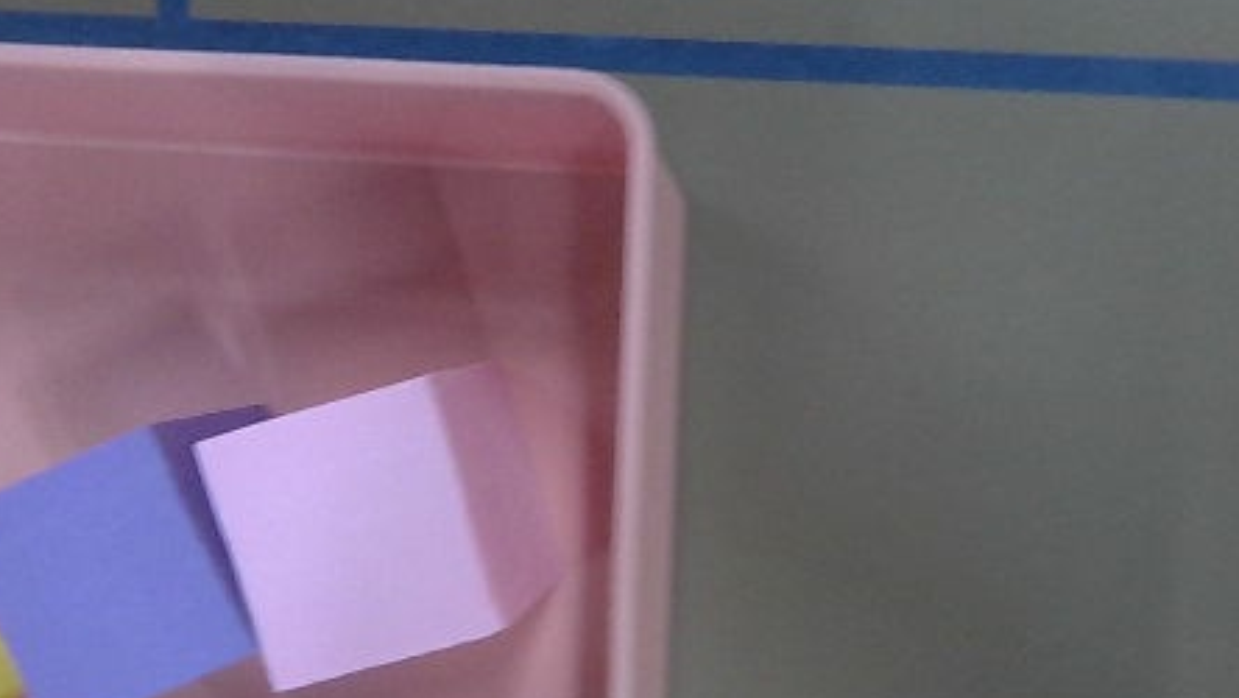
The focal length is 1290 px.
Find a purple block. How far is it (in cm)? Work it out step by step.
Position in the image: (96, 562)
Edges: (99, 449), (198, 676)
Apparent size = √((198 − 99)² + (676 − 449)²) = 248 px
True size ≈ 6.1 cm
Depth = focal length × true size / apparent size = 1290 × 6.1 / 248 = 31.7 cm
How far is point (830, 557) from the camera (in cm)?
35.5
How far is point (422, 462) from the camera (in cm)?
30.5
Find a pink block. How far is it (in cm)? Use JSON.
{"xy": [383, 526], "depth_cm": 30.7}
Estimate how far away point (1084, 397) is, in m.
0.344
